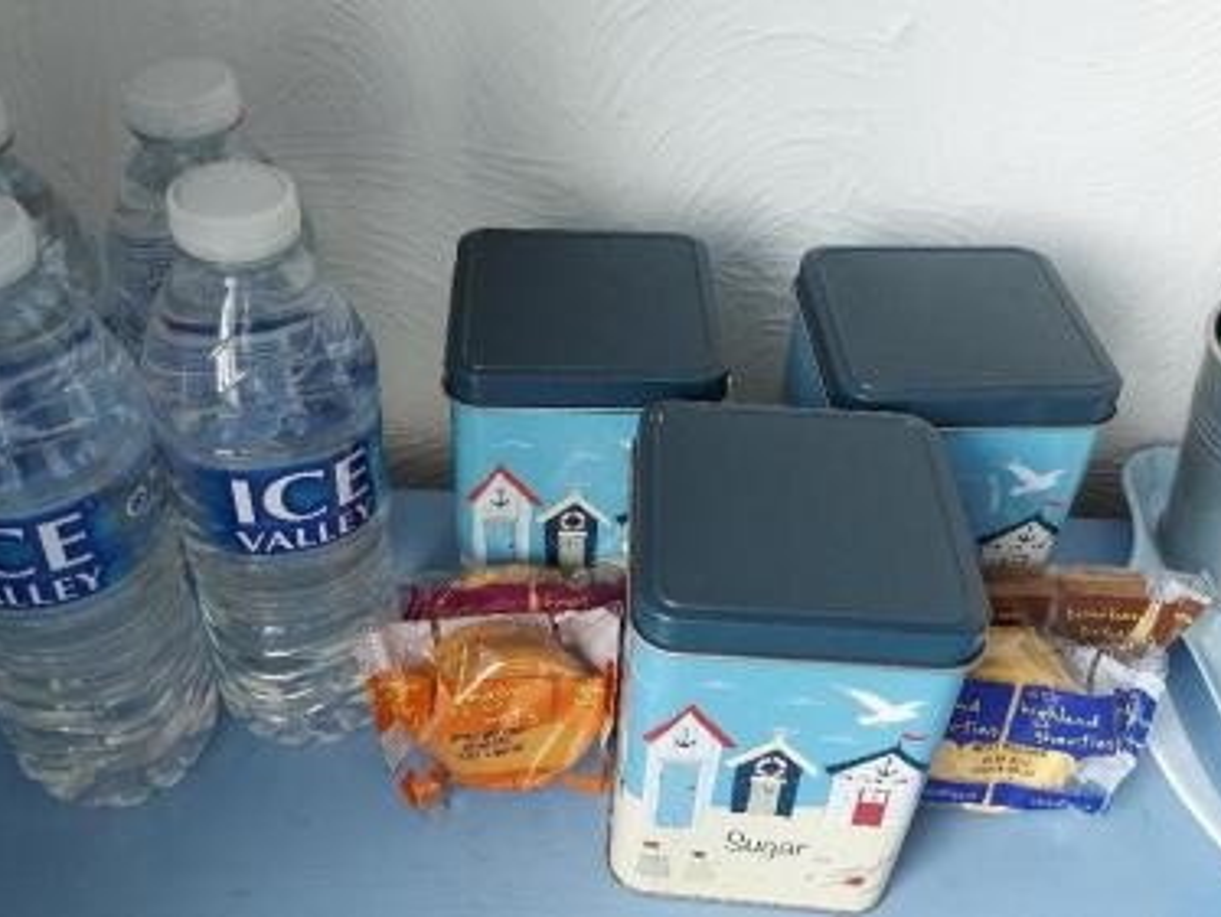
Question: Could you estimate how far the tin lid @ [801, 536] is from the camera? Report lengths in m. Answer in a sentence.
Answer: It's 0.506 meters away.

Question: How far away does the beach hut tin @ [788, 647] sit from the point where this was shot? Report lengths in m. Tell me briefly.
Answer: 0.485 meters from the camera.

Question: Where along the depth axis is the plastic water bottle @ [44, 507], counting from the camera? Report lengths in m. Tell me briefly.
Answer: About 0.511 meters from the camera.

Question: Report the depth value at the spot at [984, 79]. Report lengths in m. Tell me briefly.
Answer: About 0.619 meters from the camera.

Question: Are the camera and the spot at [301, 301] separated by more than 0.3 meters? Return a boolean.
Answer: true

